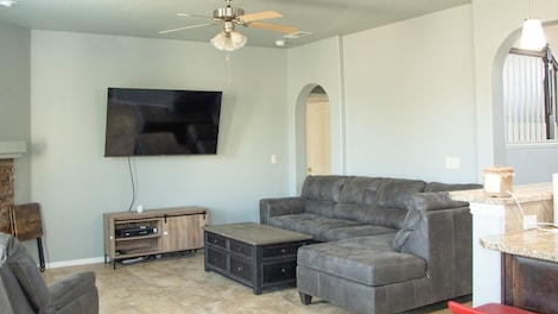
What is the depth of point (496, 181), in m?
2.539
